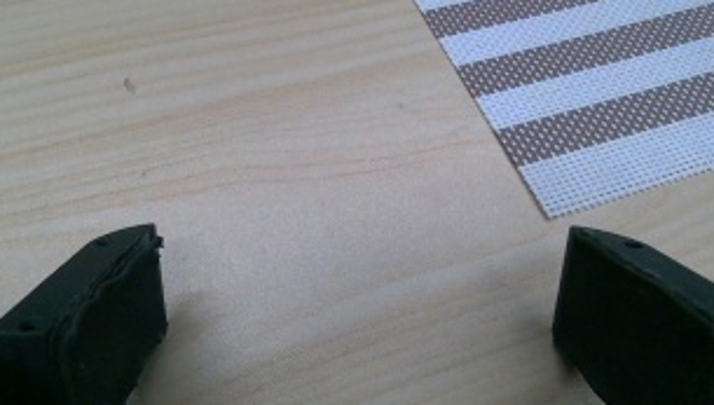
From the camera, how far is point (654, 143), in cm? 13.1 cm.
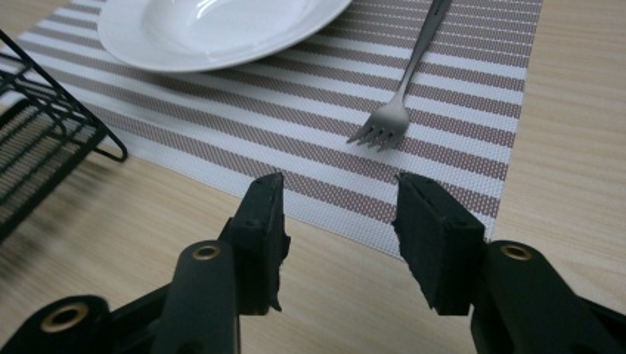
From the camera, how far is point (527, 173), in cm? 16.4 cm.
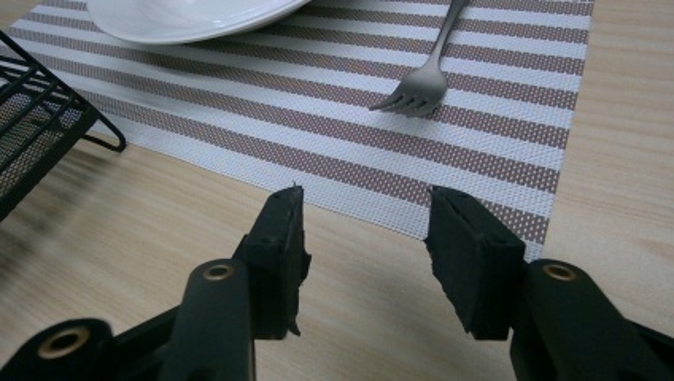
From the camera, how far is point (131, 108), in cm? 21.7 cm.
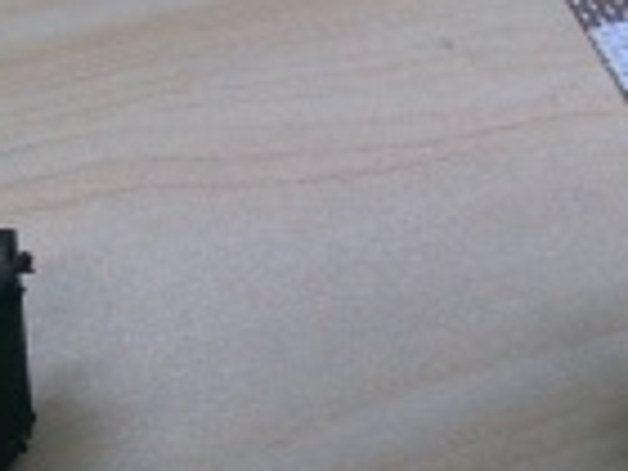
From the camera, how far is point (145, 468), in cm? 10.2 cm.
